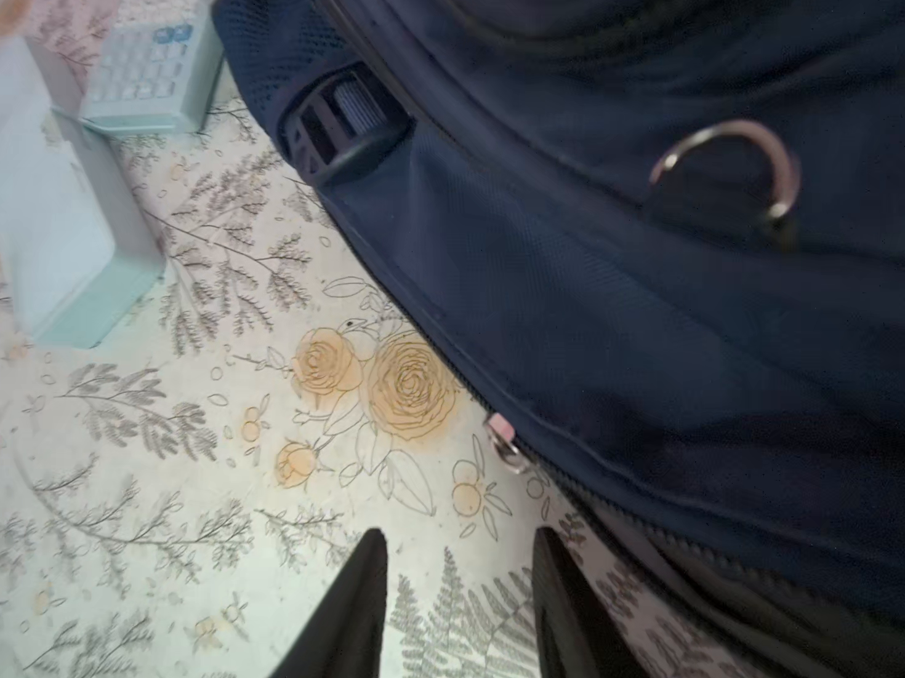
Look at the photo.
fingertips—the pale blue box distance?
about 24.4 cm

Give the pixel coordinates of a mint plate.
I'd need a view that shows the mint plate, and this one doesn't.

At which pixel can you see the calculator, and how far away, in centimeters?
(150, 78), 21.8 cm

